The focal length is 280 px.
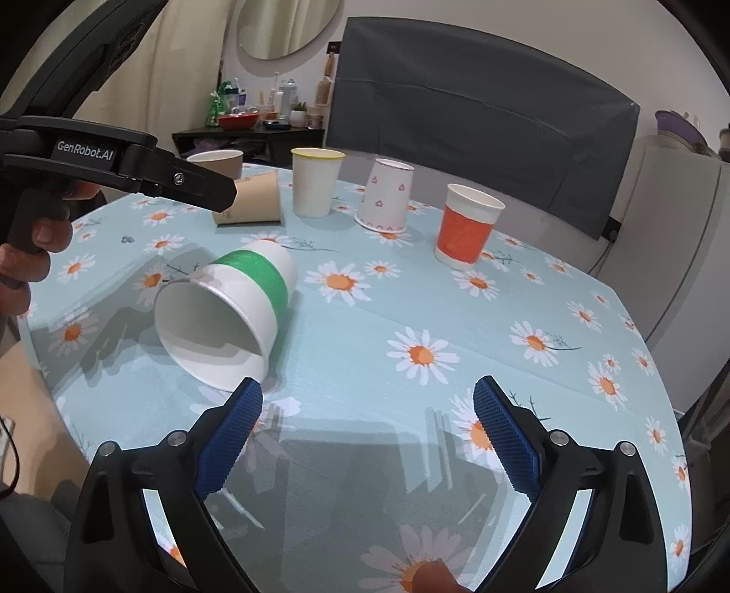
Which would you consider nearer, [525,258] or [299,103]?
[525,258]

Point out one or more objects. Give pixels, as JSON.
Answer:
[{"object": "cup", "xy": [232, 310]}]

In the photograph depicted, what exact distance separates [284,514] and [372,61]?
1211 mm

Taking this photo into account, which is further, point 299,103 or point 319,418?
point 299,103

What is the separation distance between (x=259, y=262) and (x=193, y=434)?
0.366ft

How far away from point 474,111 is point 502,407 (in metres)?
1.019

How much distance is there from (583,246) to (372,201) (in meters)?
0.959

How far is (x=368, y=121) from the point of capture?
0.917 metres

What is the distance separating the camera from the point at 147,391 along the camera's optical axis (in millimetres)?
133

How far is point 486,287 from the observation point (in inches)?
12.03

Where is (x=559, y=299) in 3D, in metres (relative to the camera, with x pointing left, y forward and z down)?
(-0.273, 0.325, -0.005)

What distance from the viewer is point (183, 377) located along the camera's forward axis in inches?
5.86

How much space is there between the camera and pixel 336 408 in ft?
0.522

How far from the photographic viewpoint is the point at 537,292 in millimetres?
326

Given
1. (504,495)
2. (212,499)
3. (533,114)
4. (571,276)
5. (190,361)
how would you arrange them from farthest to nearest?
(533,114)
(571,276)
(190,361)
(504,495)
(212,499)

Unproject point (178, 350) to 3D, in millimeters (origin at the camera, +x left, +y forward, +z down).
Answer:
(118, 148, 30)

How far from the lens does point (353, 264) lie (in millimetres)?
289

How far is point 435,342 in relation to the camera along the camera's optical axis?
0.218m
